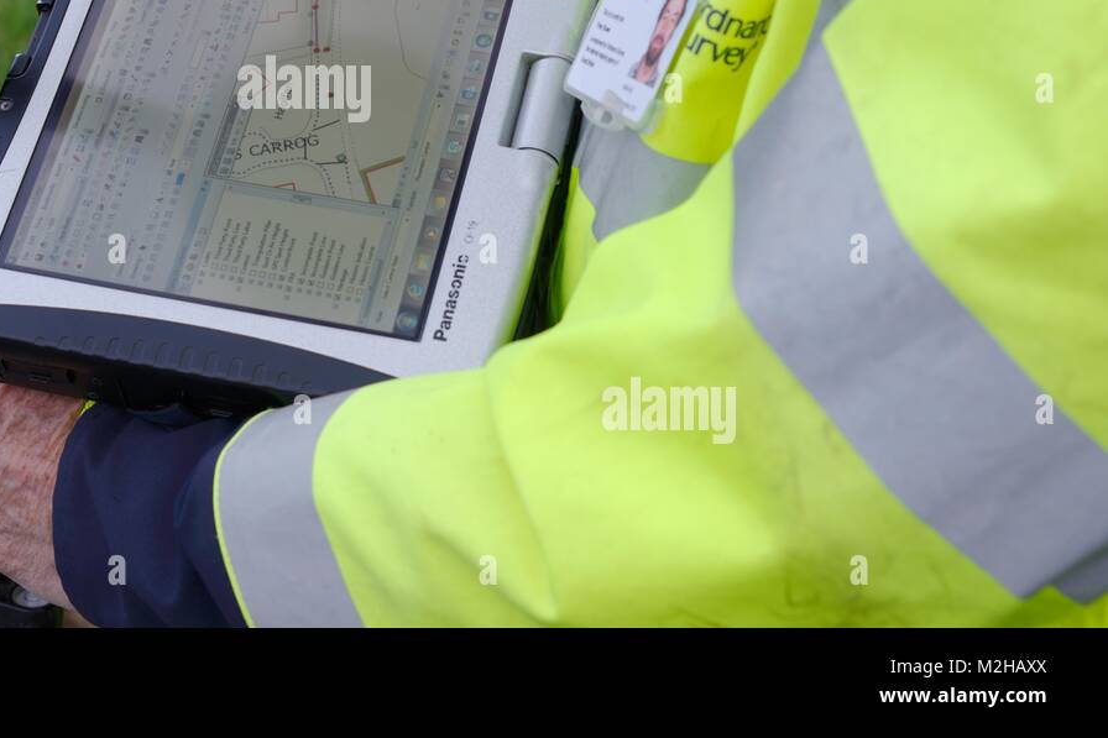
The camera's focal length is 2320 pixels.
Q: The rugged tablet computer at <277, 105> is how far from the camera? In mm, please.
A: 927
